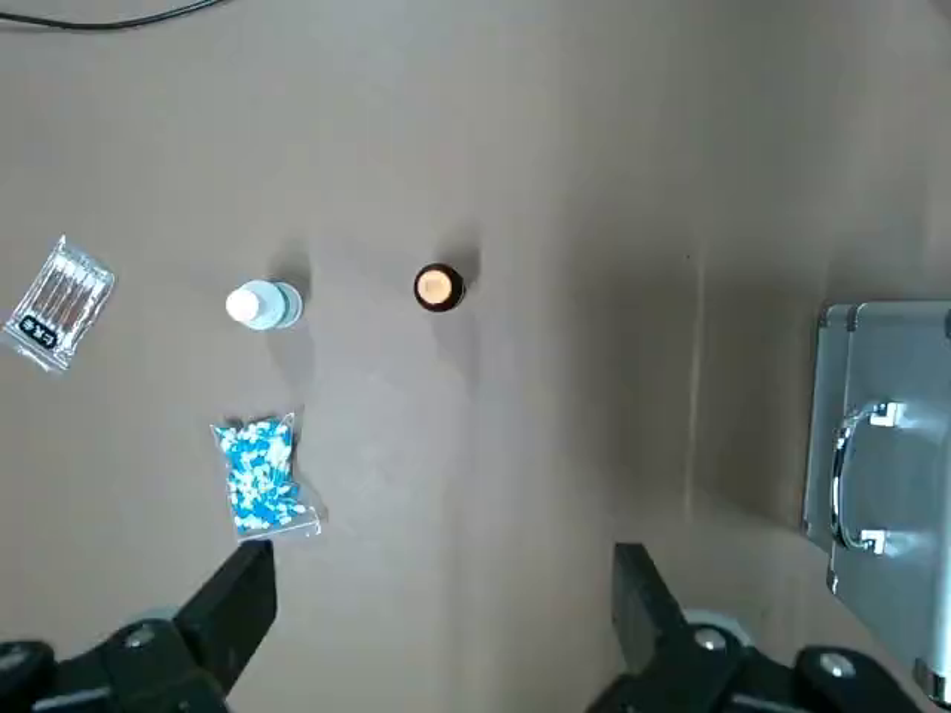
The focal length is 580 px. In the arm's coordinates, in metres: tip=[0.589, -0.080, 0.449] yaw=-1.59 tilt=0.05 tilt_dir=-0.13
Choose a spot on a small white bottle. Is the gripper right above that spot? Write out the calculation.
Small white bottle: at (265, 305)
Where the gripper would land: (475, 380)
Offset right in the image ~ -0.189 m
Offset up in the image ~ 0.077 m
Image right, in the arm's axes = (cos(yaw), sin(yaw)) = (cos(-1.59), sin(-1.59)) = (-0.019, -1.000)
Image up, in the arm's axes = (-sin(yaw), cos(yaw)) = (1.000, -0.019)
Move = offset right * image right + offset up * image up = -0.189 * (-0.019, -1.000) + 0.077 * (1.000, -0.019) = (0.081, 0.188) m
New position = tip + move = (0.589, -0.080) + (0.081, 0.188) = (0.670, 0.108) m
Distance to move = sqrt(0.081**2 + 0.188**2) = 0.205 m
Lined up (within 0.02 m)? 0.205 >= 0.02, so no
